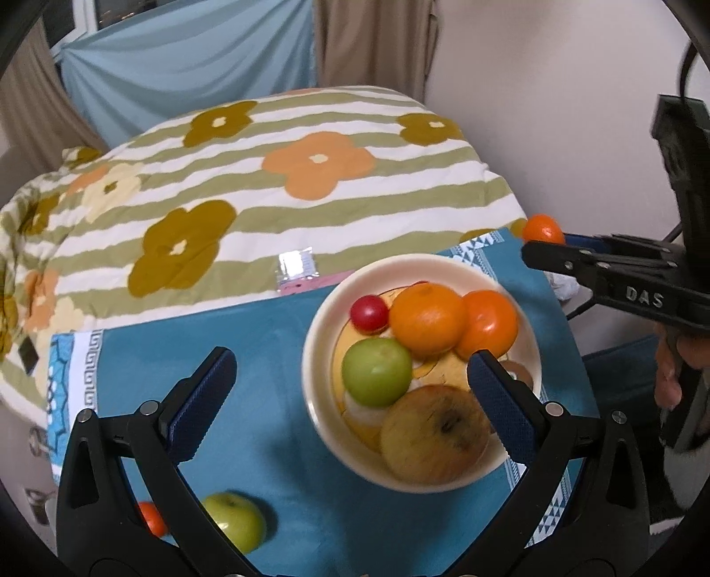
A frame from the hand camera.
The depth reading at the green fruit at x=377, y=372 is 174 mm.
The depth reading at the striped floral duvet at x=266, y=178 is 623 mm.
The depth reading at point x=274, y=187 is 609 mm.
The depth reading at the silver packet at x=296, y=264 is 497 mm.
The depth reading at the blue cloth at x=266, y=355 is 225 mm.
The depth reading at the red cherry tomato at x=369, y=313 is 218 mm.
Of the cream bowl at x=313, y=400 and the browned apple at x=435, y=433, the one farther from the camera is the cream bowl.
